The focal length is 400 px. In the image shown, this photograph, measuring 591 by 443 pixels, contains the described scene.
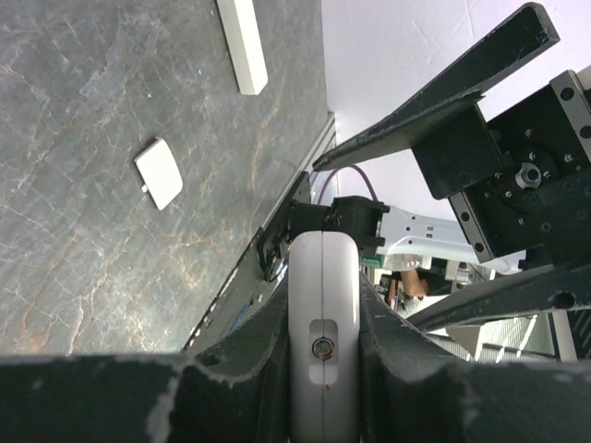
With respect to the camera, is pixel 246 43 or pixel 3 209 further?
pixel 246 43

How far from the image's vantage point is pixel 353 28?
0.70 m

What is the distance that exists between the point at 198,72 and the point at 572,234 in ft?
1.04

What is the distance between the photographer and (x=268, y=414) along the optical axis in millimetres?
74

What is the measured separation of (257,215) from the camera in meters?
0.52

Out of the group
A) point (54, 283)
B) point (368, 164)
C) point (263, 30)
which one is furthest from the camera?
point (368, 164)

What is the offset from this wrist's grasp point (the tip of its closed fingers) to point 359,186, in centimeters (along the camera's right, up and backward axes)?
(13.6, 9.8, -75.0)

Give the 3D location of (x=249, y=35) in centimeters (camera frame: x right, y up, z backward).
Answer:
(-4.4, 18.3, -39.8)

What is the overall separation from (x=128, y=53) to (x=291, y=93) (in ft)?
1.06

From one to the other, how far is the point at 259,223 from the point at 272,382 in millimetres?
458

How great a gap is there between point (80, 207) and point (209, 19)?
0.21 metres

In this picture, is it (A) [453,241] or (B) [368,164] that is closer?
(A) [453,241]

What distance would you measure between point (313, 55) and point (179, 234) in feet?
1.40

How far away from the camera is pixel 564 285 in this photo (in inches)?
6.52

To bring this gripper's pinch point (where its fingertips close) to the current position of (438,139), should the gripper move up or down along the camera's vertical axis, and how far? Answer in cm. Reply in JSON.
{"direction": "up", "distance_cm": 6.6}

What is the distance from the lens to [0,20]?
0.673ft

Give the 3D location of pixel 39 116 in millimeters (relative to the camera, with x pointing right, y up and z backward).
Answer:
(-139, 57, -229)

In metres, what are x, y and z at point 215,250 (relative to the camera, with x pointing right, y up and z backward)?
(-0.083, -0.031, -0.430)

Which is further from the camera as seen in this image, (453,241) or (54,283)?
(453,241)

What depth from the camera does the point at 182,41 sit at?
0.33m

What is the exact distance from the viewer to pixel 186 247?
38.0 centimetres

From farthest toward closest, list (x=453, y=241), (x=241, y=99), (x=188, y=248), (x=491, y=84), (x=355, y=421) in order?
(x=453, y=241) > (x=241, y=99) > (x=188, y=248) > (x=491, y=84) > (x=355, y=421)

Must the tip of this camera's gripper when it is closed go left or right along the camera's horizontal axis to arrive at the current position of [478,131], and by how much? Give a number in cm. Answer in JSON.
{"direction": "right", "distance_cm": 8.6}

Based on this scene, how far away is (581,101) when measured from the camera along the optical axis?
16.9cm

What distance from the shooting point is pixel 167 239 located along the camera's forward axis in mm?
350

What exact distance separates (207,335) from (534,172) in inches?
13.94

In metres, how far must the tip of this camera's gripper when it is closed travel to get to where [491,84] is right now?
0.12
